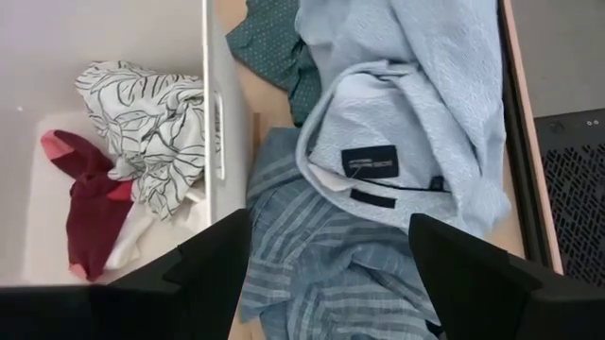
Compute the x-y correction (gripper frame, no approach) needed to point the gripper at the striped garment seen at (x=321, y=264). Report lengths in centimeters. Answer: The in-plane displacement from the gripper axis to the striped garment seen at (x=321, y=264) amounts to 1.0 cm right and 16.3 cm down.
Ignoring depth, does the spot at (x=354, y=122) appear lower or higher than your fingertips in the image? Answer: The spot at (x=354, y=122) is higher in the image.
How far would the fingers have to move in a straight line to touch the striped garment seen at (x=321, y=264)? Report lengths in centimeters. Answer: The distance from the fingertips to the striped garment seen at (x=321, y=264) is 25.1 cm.
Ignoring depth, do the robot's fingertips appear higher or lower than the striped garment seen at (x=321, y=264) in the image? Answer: The robot's fingertips are higher in the image.
